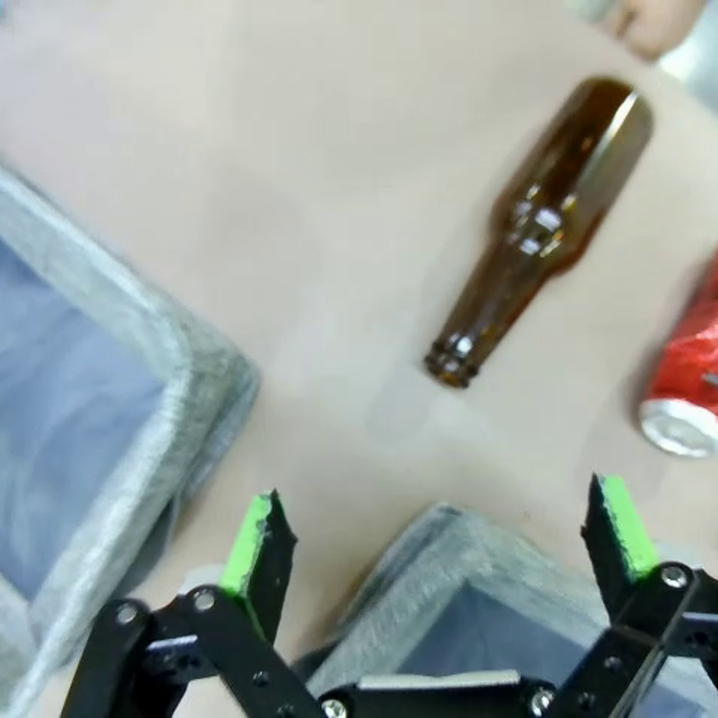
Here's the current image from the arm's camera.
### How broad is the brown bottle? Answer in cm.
4.5cm

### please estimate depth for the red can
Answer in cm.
25.9cm

